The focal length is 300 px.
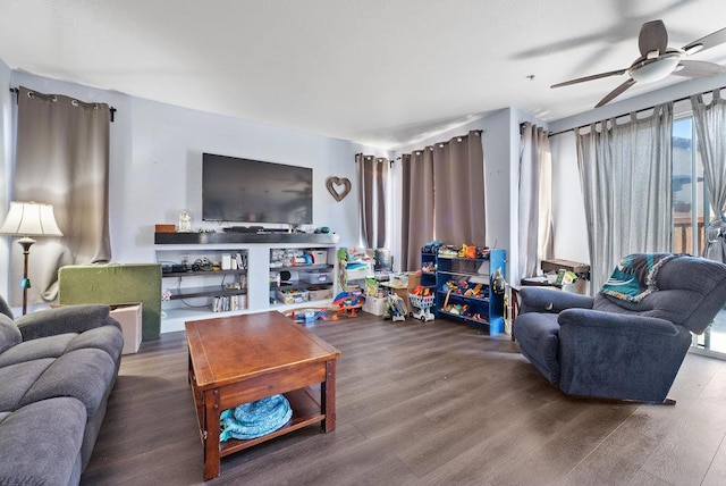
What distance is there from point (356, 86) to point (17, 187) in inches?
128

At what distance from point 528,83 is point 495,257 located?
5.86ft

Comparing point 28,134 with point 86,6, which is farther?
point 28,134

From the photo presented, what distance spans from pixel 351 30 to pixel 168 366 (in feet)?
9.65

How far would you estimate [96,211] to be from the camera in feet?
10.0

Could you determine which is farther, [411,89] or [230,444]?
[411,89]

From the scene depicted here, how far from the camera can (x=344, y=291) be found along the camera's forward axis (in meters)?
4.38

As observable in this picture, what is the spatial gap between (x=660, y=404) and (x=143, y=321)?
426cm

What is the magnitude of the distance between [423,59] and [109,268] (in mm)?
3464

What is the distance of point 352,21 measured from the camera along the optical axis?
211 cm

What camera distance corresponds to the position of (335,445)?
1.54 meters

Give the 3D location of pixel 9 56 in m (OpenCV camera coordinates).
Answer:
(-2.97, -1.57, 2.57)

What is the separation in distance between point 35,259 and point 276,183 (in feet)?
8.10

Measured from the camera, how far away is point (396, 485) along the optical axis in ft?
4.24

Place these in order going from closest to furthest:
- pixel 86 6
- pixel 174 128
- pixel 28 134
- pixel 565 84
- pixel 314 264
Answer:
1. pixel 86 6
2. pixel 565 84
3. pixel 28 134
4. pixel 174 128
5. pixel 314 264

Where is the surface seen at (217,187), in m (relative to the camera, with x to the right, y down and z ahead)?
(-1.78, -0.67, 3.72)

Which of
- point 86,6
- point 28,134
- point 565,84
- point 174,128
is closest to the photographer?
point 86,6

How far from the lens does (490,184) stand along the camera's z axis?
3.71 meters

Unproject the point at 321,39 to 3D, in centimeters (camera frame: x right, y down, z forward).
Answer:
(-31, -154, 231)

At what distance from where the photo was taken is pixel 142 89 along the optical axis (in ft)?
10.3

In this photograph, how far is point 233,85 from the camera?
10.0 ft

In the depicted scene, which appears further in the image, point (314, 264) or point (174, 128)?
point (314, 264)

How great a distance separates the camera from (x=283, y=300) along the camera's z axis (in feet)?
13.6
